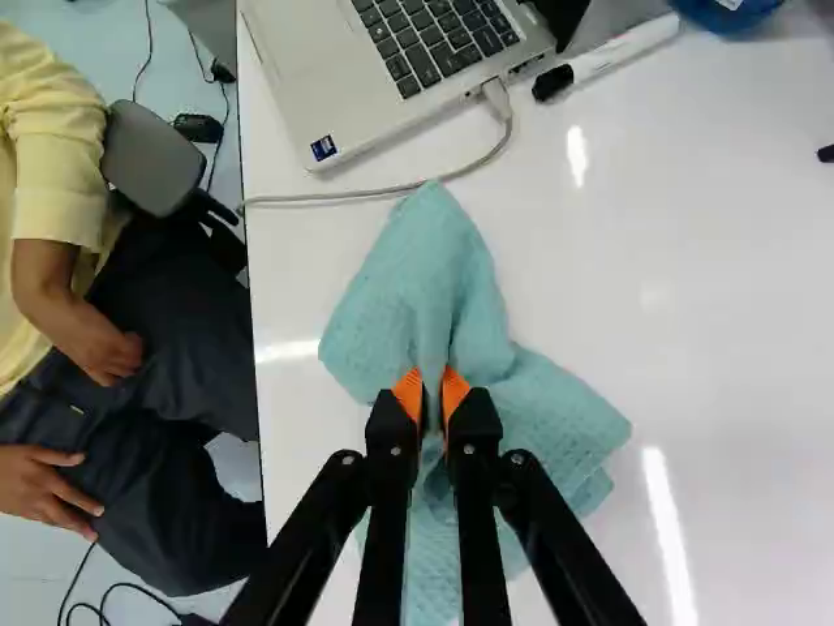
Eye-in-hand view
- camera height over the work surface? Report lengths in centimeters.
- The lens's height over the work surface is 21.8 cm.
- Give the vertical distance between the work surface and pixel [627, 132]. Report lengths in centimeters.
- Relative to the work surface, the height of pixel [627, 132] is 0.0 cm.
